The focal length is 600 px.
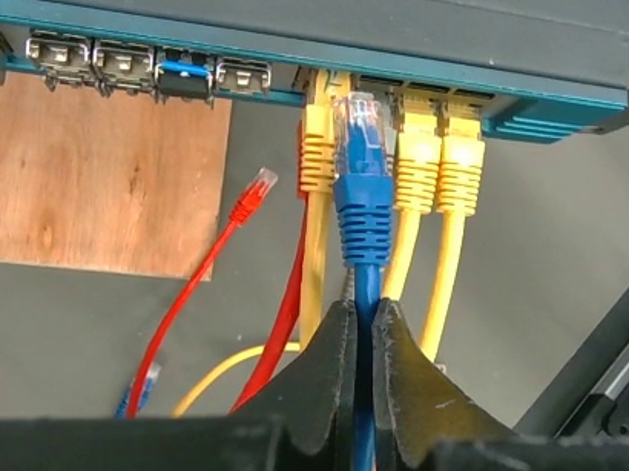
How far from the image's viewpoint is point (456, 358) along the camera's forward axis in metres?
0.45

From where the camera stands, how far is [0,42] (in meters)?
0.16

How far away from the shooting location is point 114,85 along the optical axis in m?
0.16

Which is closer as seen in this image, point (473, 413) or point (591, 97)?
point (473, 413)

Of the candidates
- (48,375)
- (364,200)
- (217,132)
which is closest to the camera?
(364,200)

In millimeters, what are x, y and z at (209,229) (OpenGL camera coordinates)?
(-73, 4, -428)

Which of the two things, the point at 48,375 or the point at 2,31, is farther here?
the point at 48,375

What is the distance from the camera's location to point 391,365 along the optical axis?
99 millimetres

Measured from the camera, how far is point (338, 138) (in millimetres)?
155

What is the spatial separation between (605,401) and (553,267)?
114 millimetres

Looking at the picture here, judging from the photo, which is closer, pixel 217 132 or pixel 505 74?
pixel 505 74

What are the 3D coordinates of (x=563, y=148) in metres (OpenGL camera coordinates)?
(0.214, 0.075, -0.499)

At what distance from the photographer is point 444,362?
0.45 meters

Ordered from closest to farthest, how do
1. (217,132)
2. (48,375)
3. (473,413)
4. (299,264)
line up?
(473,413)
(299,264)
(48,375)
(217,132)

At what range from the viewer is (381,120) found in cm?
15.4

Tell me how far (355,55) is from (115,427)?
12.9cm

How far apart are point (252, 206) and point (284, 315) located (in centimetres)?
24.8

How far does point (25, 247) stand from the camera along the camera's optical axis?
1.329 ft

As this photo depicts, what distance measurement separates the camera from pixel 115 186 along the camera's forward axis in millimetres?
422

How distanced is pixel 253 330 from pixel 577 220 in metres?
0.28

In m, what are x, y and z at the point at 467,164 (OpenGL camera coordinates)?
(0.045, 0.021, -0.175)

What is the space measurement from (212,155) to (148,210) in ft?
0.20

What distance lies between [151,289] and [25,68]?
0.868 ft
